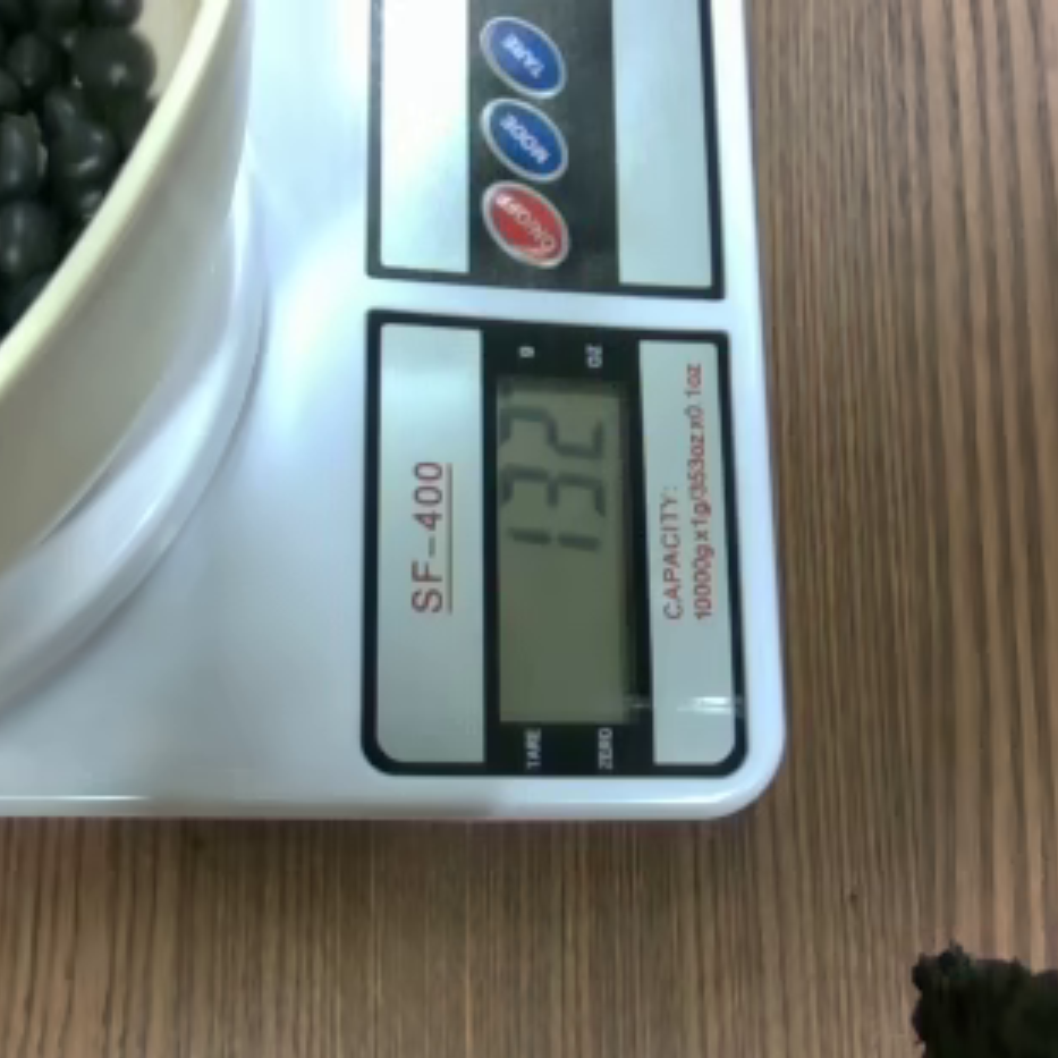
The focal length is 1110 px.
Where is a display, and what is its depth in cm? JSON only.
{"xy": [556, 420], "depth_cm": 16.4}
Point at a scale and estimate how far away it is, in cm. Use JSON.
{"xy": [399, 597], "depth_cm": 15.6}
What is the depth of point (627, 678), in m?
0.159
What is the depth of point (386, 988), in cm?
16.8
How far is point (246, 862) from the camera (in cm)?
17.1
